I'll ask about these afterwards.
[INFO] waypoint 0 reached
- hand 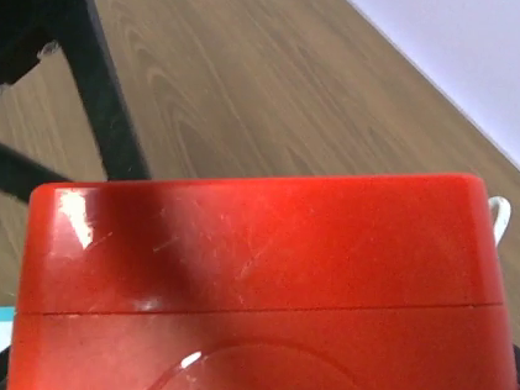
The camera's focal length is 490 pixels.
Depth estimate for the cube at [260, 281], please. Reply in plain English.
About 0.056 m.
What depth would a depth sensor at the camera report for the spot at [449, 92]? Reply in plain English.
That's 0.513 m.
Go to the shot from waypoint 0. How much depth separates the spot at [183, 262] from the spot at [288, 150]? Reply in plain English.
Roughly 0.330 m.
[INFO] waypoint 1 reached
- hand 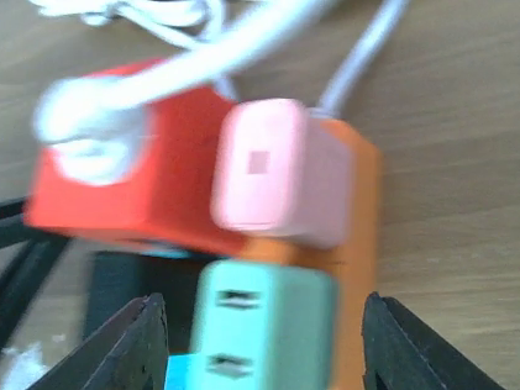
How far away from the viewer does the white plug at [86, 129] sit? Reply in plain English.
I'd say 0.131 m.
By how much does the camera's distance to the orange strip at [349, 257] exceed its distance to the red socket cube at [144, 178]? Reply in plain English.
About 0.028 m further away.
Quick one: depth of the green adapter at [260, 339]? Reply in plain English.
Estimated at 0.133 m.
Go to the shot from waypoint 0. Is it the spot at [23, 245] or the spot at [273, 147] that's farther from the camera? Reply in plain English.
The spot at [273, 147] is further.
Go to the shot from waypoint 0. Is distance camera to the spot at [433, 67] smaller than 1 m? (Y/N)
Y
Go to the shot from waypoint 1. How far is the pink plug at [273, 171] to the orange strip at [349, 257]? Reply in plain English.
Roughly 0.053 m in a straight line.
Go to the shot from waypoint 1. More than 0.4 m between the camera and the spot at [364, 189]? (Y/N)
N
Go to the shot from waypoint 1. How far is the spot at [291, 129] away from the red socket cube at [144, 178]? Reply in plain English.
0.048 m or so.
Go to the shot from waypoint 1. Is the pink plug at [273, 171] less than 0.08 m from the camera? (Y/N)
N
